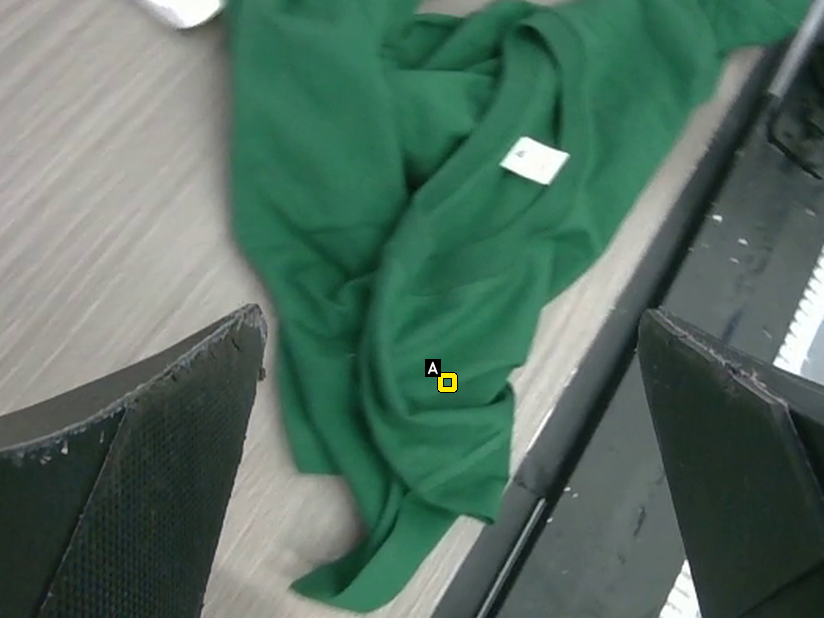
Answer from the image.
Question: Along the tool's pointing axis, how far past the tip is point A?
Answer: Approx. 76 mm

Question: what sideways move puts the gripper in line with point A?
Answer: 9 mm to the left

